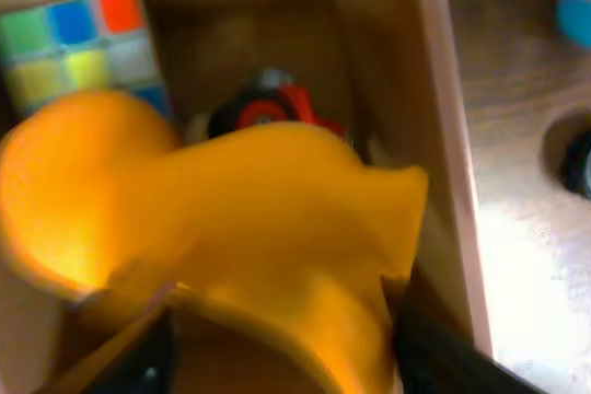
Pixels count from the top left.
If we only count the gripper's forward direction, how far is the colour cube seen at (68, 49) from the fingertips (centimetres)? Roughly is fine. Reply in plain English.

About 8 centimetres, forward only.

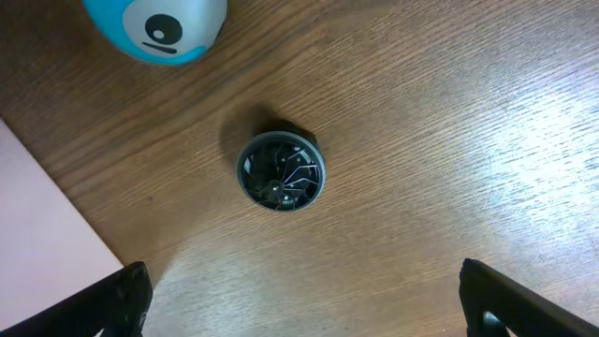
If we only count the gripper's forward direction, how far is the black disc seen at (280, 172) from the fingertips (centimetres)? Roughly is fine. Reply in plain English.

About 8 centimetres, forward only.

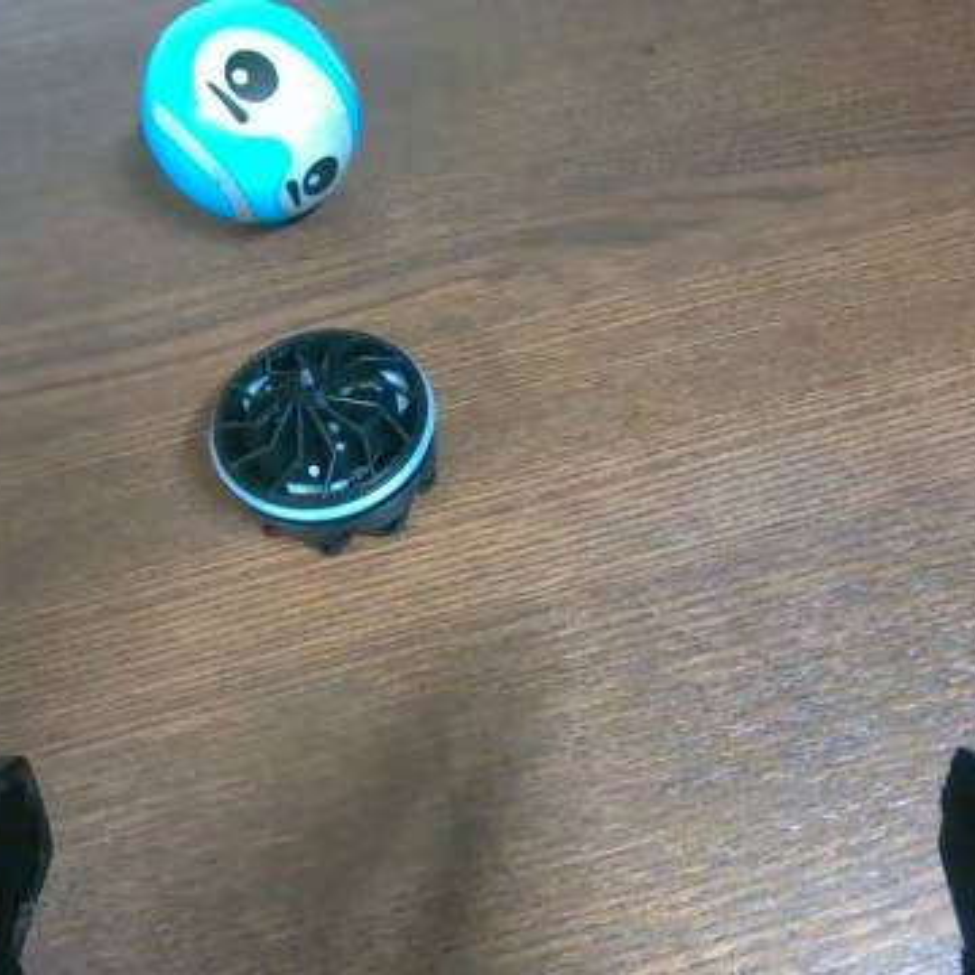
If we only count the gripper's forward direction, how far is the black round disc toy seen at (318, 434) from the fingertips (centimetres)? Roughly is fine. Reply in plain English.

About 11 centimetres, forward only.

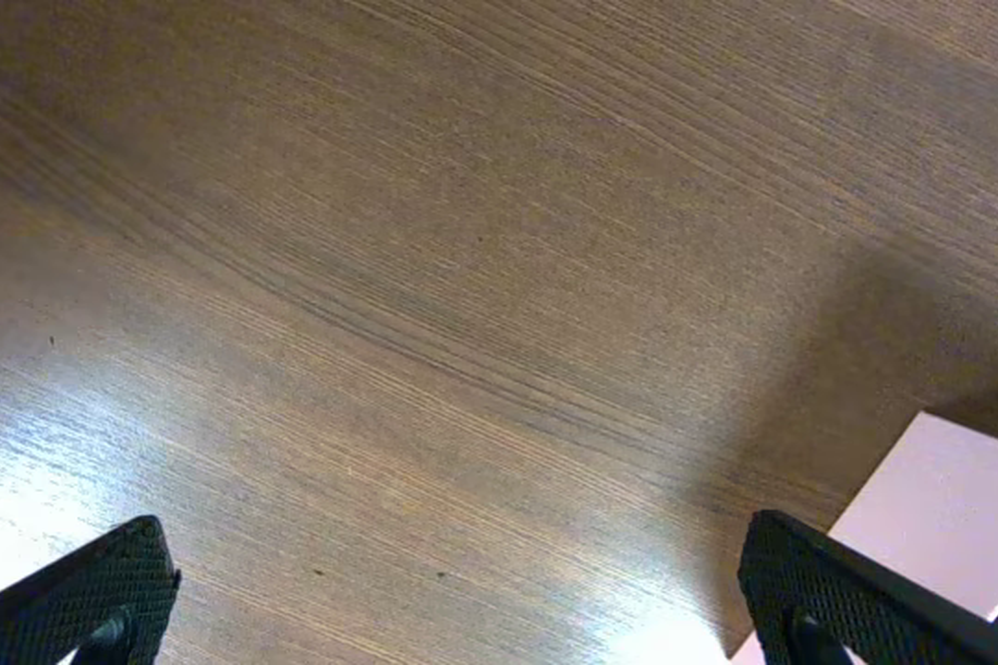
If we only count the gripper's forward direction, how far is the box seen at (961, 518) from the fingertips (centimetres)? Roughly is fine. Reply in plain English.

About 14 centimetres, forward only.

